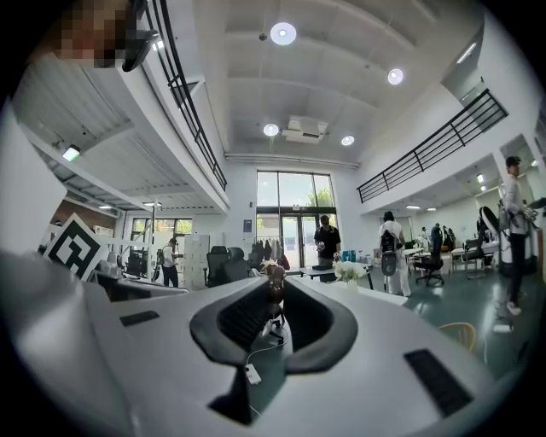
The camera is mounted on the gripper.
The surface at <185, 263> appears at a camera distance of 3.65 m.
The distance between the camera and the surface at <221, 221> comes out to 4.50 m.
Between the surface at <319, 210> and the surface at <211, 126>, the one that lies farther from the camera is the surface at <319, 210>.
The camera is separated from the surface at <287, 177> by 5.70 m.
